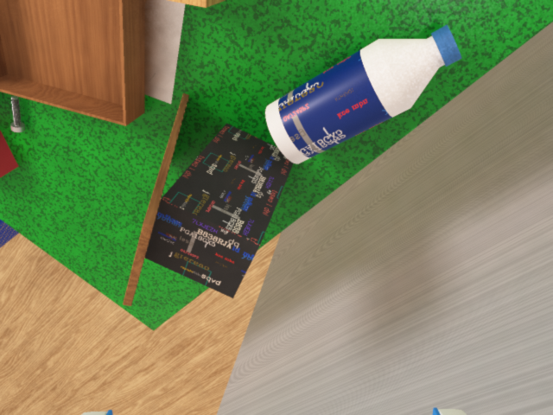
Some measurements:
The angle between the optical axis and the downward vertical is 35°.
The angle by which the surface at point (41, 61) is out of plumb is 90°.
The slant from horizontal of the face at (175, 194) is 90°.
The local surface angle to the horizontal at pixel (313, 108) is 28°.
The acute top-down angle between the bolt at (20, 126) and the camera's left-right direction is 74°.
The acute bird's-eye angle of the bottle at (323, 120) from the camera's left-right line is 34°.
